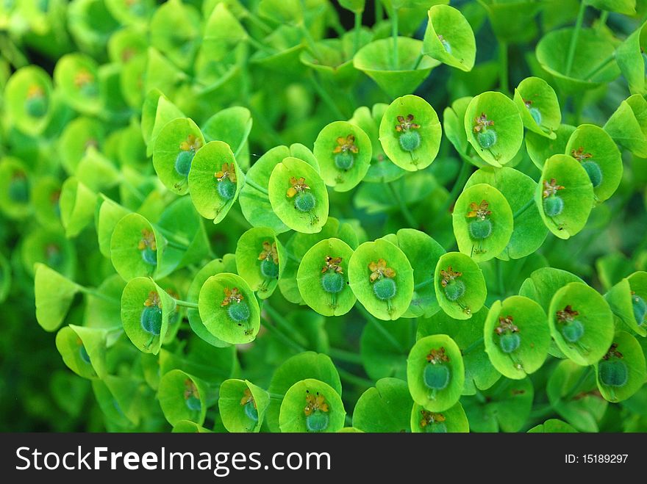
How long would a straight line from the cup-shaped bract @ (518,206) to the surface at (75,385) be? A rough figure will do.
It's about 196 millimetres.
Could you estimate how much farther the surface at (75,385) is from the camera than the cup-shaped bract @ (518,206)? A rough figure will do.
About 116 millimetres further away.
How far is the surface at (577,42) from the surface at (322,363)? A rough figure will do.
That's roughly 127 millimetres.
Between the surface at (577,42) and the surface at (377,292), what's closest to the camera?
The nearer one is the surface at (377,292).
